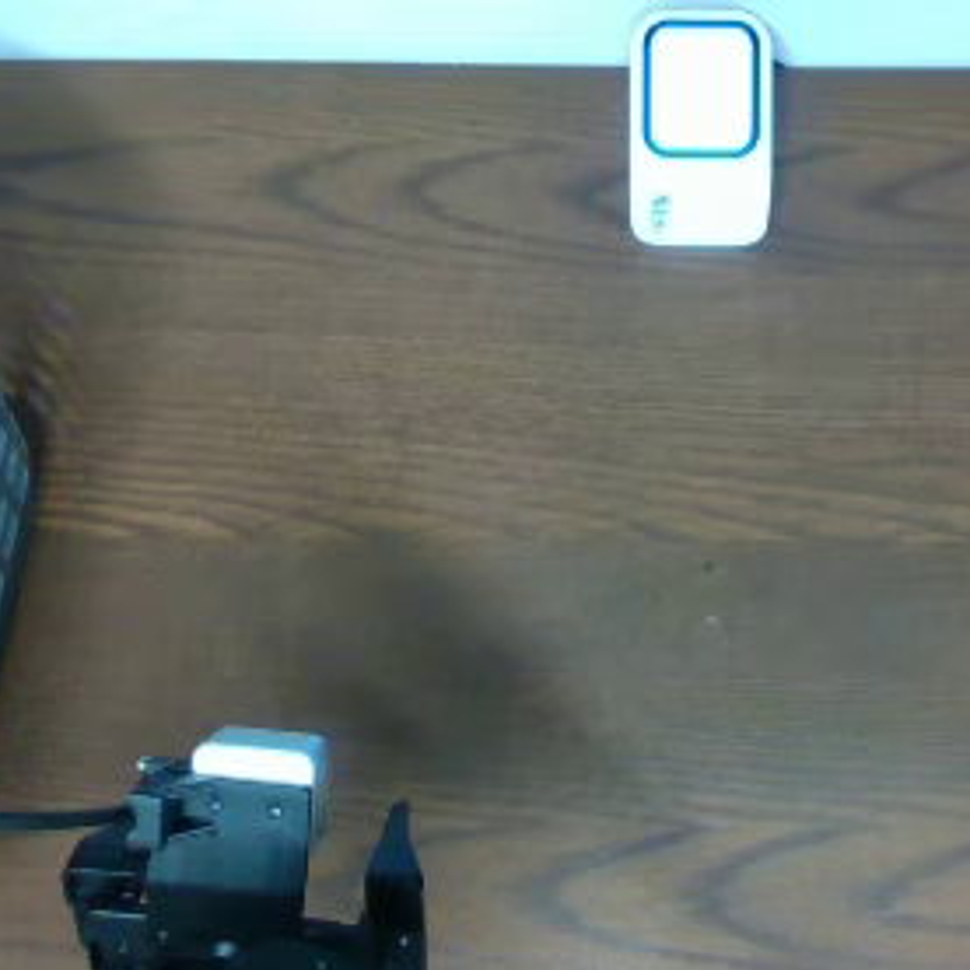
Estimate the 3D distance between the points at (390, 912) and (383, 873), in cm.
1.5
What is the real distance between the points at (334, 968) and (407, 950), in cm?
11.1
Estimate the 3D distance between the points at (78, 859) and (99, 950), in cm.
3.4
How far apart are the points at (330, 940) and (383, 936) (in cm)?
3.1
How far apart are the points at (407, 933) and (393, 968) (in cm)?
1.7
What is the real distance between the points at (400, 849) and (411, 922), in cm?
3.1
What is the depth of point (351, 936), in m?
0.56
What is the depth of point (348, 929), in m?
0.56
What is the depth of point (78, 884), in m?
0.59
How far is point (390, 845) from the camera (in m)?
0.61
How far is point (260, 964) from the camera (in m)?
0.47
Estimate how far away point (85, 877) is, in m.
0.58
